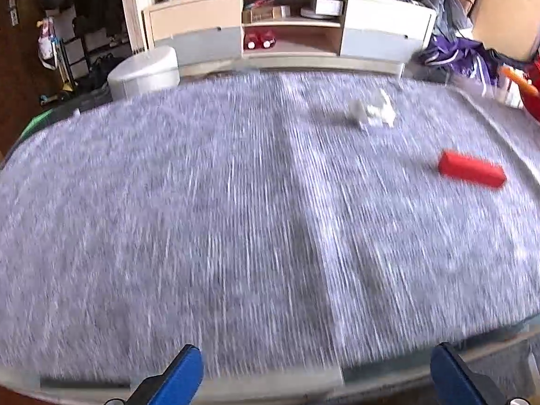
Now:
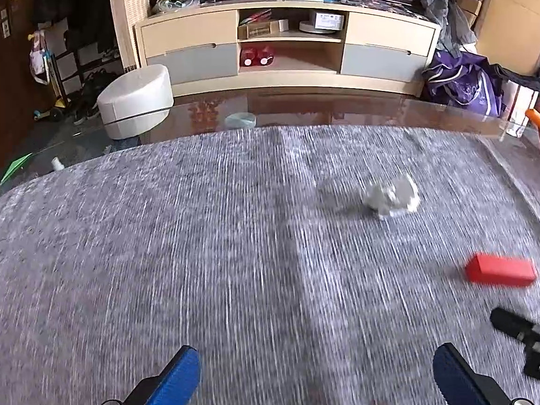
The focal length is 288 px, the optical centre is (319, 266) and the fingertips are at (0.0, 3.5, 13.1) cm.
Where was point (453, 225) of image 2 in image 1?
[426, 138]
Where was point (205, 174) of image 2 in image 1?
[217, 101]
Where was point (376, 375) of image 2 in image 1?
[355, 225]
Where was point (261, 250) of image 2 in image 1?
[261, 142]
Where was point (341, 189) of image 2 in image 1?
[329, 110]
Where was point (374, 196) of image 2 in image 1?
[355, 109]
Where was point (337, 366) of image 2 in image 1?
[320, 212]
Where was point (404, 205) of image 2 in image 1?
[380, 112]
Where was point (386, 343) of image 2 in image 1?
[364, 202]
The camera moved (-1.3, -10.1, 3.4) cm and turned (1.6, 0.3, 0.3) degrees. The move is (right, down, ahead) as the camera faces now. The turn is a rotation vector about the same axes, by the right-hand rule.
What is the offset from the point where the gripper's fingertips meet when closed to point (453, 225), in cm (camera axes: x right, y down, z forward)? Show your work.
Match in image 1: (426, 138)
Lens distortion: too large to triangulate
Estimated depth: about 26.9 cm
Right of the camera: about 13.6 cm
Down from the camera: about -4.2 cm
From the fingertips = (right, down, depth) - fingertips = (13.6, -4.2, 26.9) - (0.0, 3.5, 13.1) = (13.6, -7.7, 13.8) cm
Would closing now pinch that exact spot? no
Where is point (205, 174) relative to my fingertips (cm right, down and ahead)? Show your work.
Match in image 1: (217, 101)
Lens distortion: too large to triangulate
Estimated depth: about 27.3 cm
Right of the camera: about -11.8 cm
Down from the camera: about -9.6 cm
From the fingertips = (right, down, depth) - fingertips = (-11.8, -9.6, 27.3) - (0.0, 3.5, 13.1) = (-11.8, -13.1, 14.2) cm
Would closing now pinch that exact spot? no
